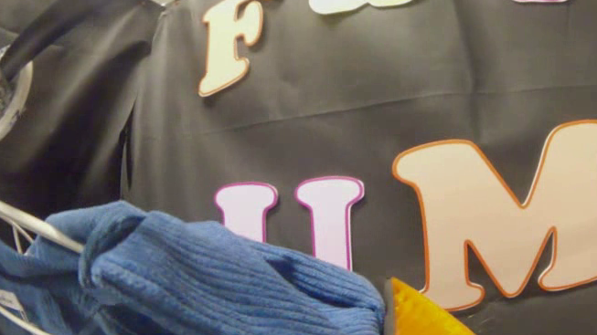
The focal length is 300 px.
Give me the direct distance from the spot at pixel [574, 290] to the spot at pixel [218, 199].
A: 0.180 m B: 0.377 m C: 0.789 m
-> C
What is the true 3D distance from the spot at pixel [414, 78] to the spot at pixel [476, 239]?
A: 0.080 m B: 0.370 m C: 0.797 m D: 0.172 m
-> B
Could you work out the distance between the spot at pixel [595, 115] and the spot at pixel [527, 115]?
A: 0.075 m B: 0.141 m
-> B
